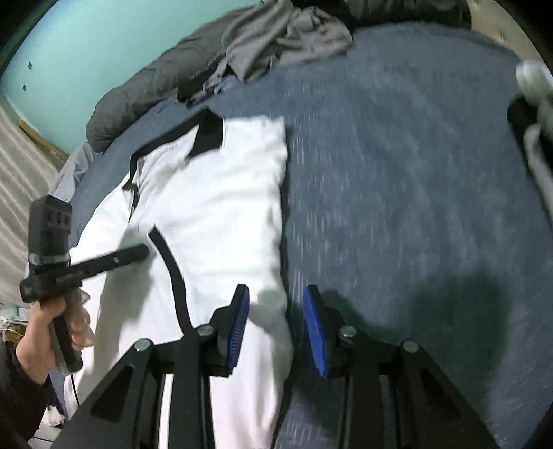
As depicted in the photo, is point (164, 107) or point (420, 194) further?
point (164, 107)

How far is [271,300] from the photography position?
13.5 centimetres

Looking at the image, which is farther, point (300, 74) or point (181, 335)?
point (300, 74)

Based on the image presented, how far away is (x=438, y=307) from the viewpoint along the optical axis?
9.4 centimetres

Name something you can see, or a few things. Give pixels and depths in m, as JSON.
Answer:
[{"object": "blanket", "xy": [397, 193], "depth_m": 0.136}, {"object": "blue bed", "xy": [397, 173], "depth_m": 0.143}]

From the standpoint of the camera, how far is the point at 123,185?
355mm

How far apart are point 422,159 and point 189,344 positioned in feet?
0.654

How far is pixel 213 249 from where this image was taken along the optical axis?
0.177 m

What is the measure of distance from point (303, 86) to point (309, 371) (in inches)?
13.94

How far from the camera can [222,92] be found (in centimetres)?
39.5

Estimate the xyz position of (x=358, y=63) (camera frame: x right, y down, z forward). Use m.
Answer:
(0.137, -0.293, 0.247)

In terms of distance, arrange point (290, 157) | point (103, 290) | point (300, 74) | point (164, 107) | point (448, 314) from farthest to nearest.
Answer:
point (164, 107)
point (300, 74)
point (103, 290)
point (290, 157)
point (448, 314)

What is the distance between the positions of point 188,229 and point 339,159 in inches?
6.27

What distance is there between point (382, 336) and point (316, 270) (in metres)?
0.062

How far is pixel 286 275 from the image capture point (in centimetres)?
14.9

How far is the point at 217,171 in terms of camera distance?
228mm

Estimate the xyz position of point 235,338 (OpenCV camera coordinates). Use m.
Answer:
(-0.017, 0.043, 0.083)

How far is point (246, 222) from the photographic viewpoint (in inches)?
6.81
